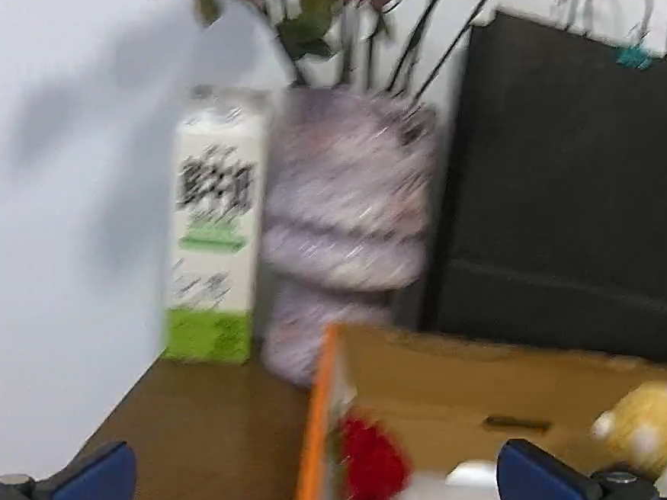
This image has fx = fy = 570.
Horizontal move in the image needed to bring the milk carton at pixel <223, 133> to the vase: right.
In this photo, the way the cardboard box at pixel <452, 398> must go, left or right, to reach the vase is left.
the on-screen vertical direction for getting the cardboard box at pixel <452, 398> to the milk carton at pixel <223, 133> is up
